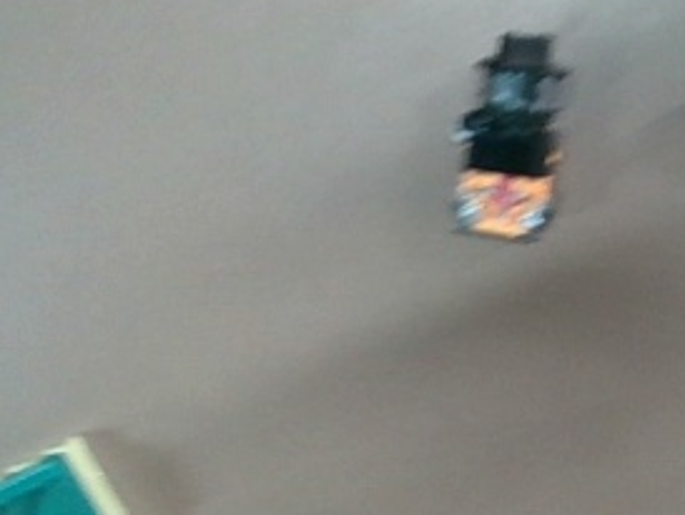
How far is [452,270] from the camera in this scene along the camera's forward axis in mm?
408

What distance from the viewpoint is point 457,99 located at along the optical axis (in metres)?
0.39

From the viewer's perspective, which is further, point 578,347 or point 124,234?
point 124,234

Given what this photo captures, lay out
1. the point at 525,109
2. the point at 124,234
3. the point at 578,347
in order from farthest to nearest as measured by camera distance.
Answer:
the point at 124,234
the point at 578,347
the point at 525,109

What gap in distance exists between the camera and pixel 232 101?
0.41 meters

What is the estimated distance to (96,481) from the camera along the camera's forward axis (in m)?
0.46

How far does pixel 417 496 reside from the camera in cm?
43.7

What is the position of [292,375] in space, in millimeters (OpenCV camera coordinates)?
(-21, 52, 435)

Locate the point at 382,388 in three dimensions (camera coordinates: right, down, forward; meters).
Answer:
(0.018, 0.057, 0.428)

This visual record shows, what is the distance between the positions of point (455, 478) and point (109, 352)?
166mm

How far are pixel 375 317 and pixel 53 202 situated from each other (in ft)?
0.49

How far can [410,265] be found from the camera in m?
0.41

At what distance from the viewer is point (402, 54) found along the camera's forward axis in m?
0.39

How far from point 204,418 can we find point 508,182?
0.592 ft

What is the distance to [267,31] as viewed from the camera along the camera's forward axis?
0.40 m

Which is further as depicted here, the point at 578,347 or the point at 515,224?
the point at 578,347

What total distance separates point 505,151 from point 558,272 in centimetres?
6.4

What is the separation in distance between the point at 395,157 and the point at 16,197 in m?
0.17

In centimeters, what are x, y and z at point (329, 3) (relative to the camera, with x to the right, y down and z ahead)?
(-0.4, -10.2, 39.2)

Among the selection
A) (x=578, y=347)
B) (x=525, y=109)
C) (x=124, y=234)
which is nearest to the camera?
(x=525, y=109)

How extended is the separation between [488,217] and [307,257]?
0.09m

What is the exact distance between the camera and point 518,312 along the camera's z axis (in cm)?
40.6
